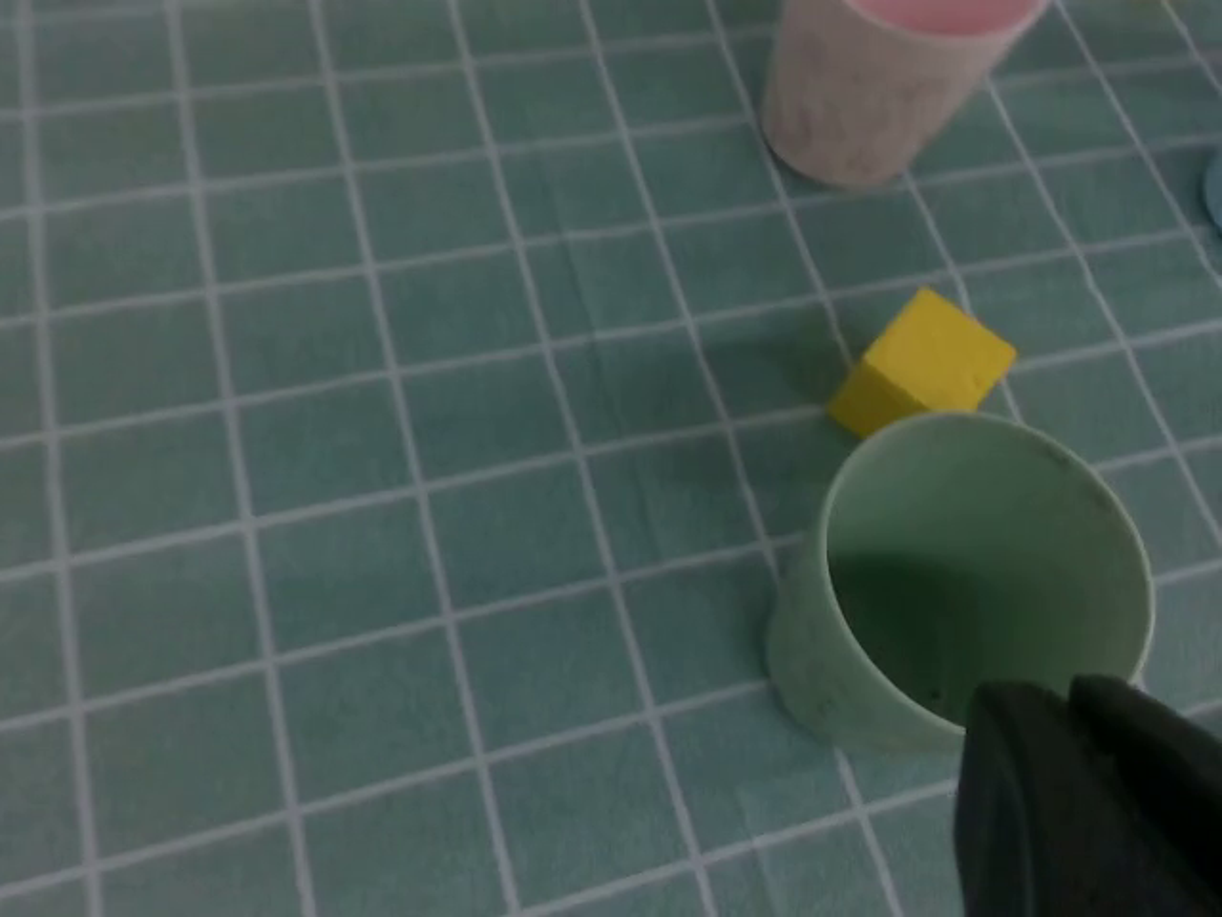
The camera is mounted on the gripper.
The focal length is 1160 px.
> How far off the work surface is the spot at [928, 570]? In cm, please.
1.9 cm
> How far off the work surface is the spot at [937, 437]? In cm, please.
8.7 cm
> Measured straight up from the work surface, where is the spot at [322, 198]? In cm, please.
0.0 cm
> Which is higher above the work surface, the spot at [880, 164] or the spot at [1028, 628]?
The spot at [1028, 628]
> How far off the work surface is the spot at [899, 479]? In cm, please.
6.4 cm
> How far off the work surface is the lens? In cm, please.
32.3 cm
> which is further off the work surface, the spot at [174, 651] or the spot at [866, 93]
The spot at [866, 93]
